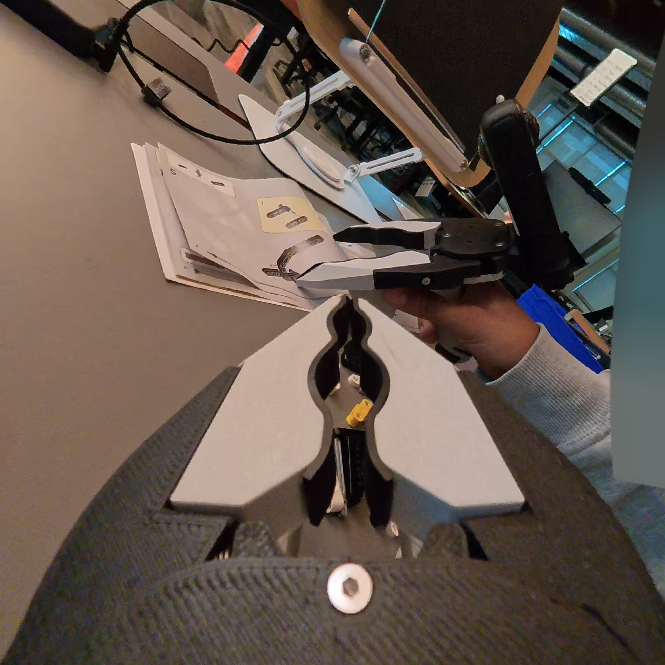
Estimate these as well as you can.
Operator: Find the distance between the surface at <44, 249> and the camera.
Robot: 17.2 cm
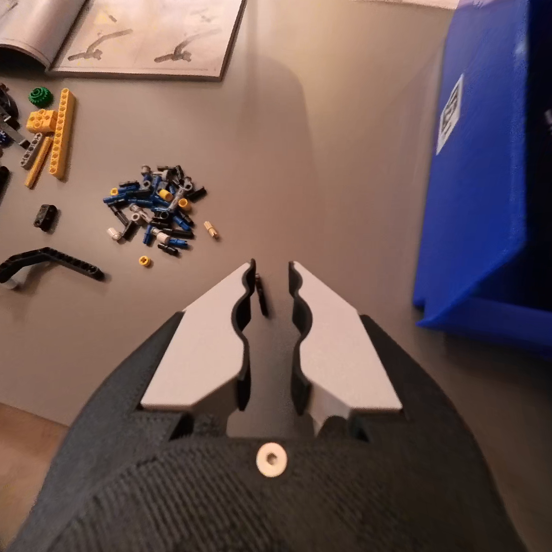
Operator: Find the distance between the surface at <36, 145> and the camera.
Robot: 24.5 cm
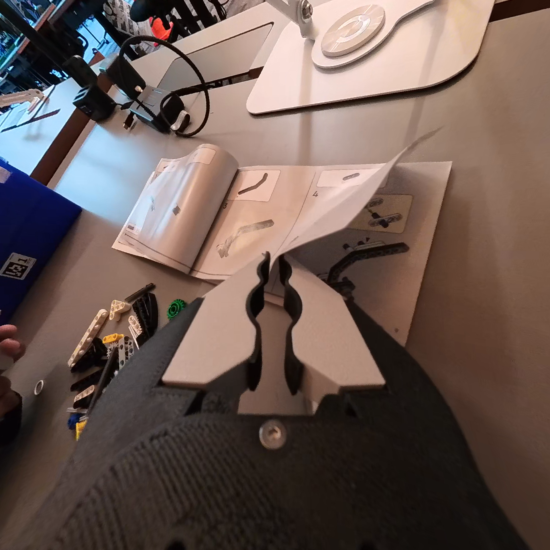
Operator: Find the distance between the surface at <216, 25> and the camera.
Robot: 43.0 cm
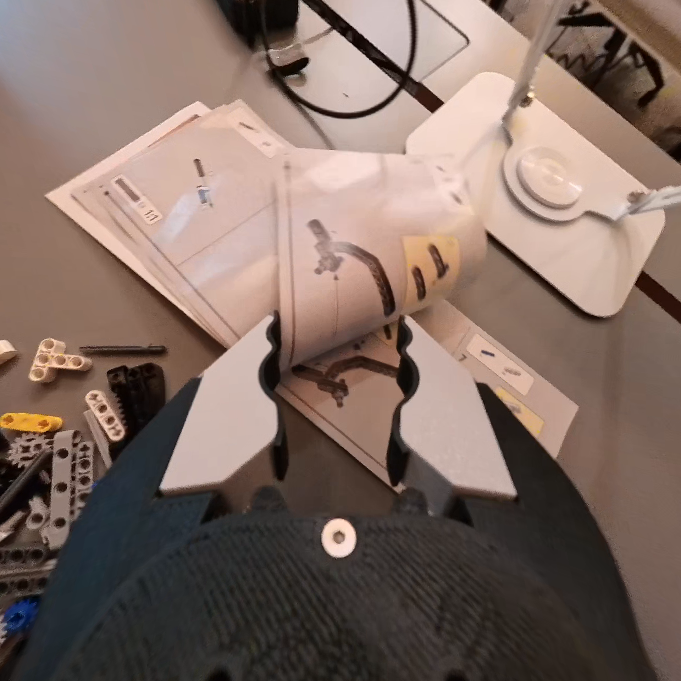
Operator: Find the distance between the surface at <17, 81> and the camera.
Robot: 19.8 cm
